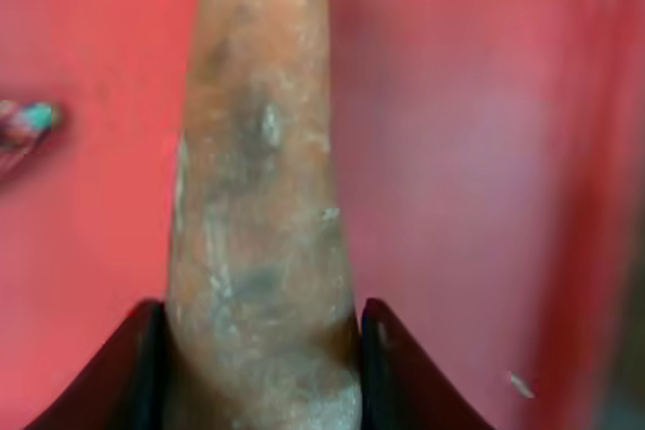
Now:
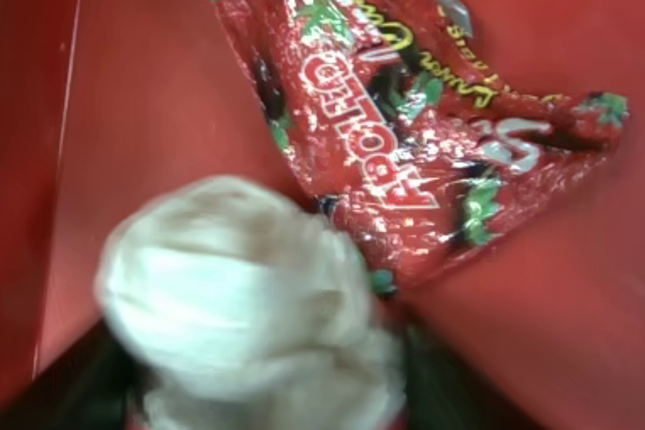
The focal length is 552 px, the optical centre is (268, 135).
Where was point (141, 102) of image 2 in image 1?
out of view
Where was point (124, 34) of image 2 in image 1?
out of view
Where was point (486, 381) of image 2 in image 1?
on the gripper
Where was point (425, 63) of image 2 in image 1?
out of view
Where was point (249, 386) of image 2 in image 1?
out of view
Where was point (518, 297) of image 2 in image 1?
out of view
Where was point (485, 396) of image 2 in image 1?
on the gripper
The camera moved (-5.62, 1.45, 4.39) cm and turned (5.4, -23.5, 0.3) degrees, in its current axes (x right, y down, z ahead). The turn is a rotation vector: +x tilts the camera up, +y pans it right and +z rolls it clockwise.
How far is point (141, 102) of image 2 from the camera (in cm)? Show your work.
Match in image 1: out of view, so can't triangulate
Estimated depth ≈ 11.2 cm
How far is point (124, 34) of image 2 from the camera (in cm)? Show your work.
Match in image 1: out of view, so can't triangulate
Estimated depth ≈ 11.2 cm
